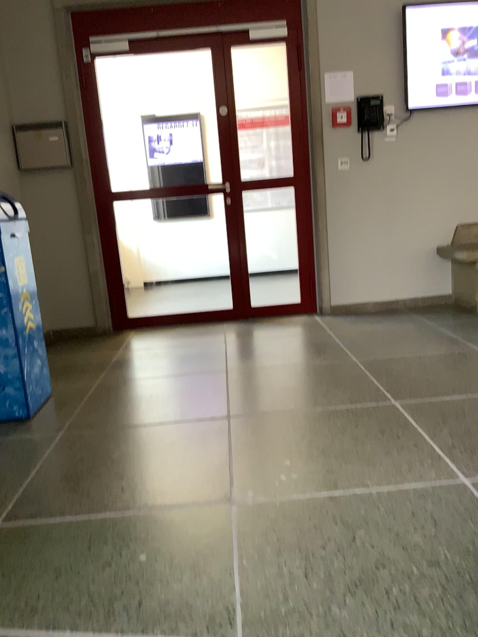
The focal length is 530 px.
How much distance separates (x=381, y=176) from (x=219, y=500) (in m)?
3.17

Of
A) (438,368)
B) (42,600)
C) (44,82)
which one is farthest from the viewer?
(44,82)

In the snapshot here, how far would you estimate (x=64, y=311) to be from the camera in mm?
4250

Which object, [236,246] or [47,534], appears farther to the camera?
[236,246]

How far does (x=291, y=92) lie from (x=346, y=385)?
2434mm

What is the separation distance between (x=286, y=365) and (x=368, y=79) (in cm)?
238

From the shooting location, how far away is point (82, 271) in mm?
4211

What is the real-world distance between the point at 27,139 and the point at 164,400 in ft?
7.97

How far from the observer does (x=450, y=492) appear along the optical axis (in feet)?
5.20

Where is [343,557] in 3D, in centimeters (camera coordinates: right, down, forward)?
(26, 62, 134)

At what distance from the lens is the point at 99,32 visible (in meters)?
3.89

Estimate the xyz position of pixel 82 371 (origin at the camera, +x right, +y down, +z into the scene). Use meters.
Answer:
(-0.93, 0.35, 3.19)

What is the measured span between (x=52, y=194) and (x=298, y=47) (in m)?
2.13

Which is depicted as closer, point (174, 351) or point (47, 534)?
point (47, 534)

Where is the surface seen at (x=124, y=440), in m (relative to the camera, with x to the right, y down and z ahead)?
(-0.45, 0.52, 2.13)

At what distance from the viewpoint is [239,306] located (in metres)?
4.26

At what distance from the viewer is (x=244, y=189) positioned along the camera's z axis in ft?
13.5

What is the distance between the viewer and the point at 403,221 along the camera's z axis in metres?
4.18

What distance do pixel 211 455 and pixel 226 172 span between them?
2.73m

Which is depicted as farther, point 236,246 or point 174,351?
point 236,246

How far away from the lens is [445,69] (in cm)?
393

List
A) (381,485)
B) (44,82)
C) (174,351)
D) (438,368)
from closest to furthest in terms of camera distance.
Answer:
1. (381,485)
2. (438,368)
3. (174,351)
4. (44,82)

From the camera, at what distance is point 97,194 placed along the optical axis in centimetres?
412
